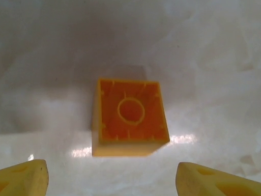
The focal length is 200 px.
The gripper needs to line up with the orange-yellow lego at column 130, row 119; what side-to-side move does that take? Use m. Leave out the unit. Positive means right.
0.008
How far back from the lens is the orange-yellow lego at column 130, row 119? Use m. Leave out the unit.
0.096
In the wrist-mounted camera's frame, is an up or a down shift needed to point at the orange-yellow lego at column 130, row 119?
up
